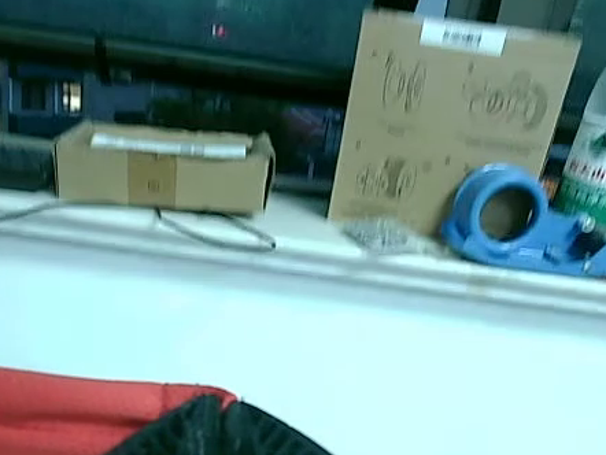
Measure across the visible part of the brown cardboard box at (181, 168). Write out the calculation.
True size ≈ 19.4 cm
Endpoints: (54, 160), (272, 175)
Size in pixels = √((272 − 54)² + (175 − 160)²) = 219 px
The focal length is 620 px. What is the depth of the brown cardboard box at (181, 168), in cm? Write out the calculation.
Distance from the camera = focal length × true size ÷ size in pixels = 620 × 19.4 ÷ 219 = 54.9 cm
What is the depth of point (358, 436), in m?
0.627
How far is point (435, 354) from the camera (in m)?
0.590
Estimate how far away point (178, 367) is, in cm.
61.0
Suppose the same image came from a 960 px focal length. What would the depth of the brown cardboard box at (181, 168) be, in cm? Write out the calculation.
Distance from the camera = focal length × true size ÷ size in pixels = 960 × 19.4 ÷ 219 = 85.0 cm
